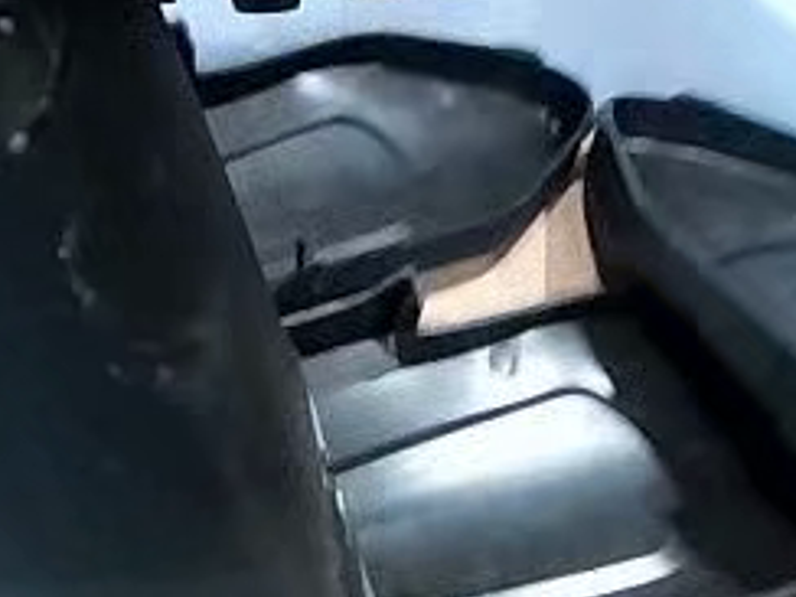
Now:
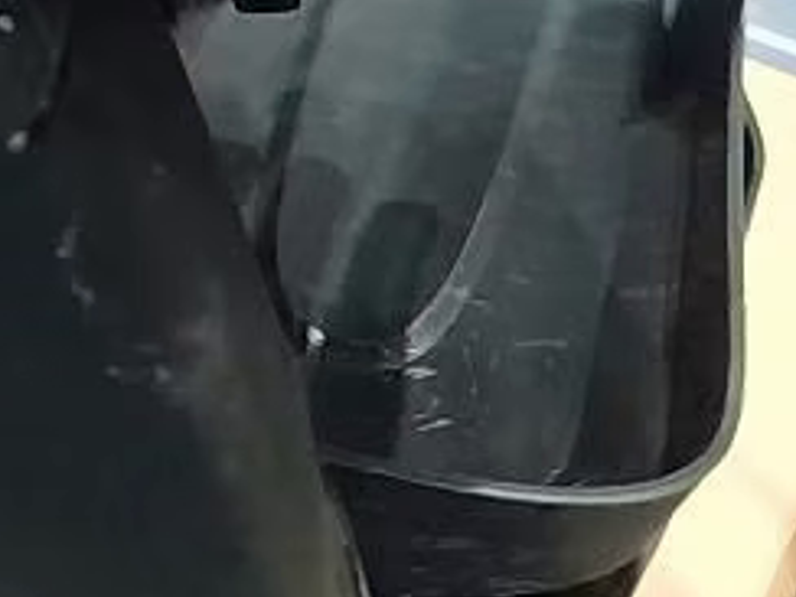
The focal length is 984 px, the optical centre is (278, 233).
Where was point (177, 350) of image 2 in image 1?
on the gripper
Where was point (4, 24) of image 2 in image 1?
on the gripper
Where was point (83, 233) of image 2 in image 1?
on the gripper
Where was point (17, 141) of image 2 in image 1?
on the gripper
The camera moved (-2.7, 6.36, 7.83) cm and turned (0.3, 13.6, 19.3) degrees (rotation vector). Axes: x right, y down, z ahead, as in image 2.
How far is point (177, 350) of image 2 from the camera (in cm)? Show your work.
In image 1: it moves with the camera, so can't triangulate
Depth: about 6.5 cm
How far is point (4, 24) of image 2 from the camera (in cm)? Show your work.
In image 1: it moves with the camera, so can't triangulate
Depth: about 5.2 cm
